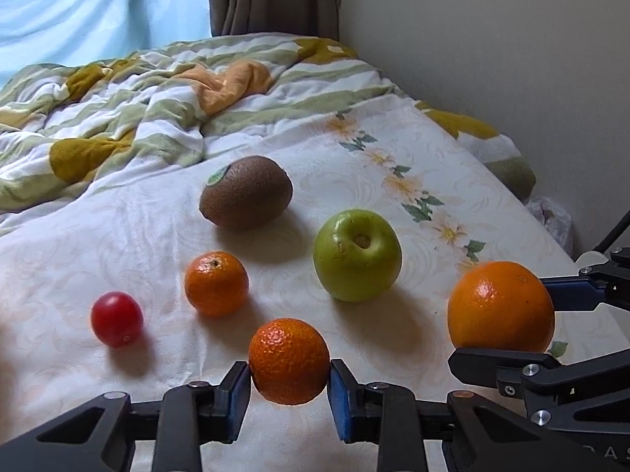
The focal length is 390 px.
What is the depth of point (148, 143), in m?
0.531
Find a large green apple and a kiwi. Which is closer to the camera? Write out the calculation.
Large green apple: at (356, 254), depth ≈ 19.9 cm
Kiwi: at (250, 191), depth ≈ 24.2 cm
Depths: 19.9 < 24.2
Answer: large green apple
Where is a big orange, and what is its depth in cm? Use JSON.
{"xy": [500, 305], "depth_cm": 15.6}
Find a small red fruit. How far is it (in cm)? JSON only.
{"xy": [115, 312], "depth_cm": 19.5}
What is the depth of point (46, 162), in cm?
55.2
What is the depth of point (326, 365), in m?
0.145
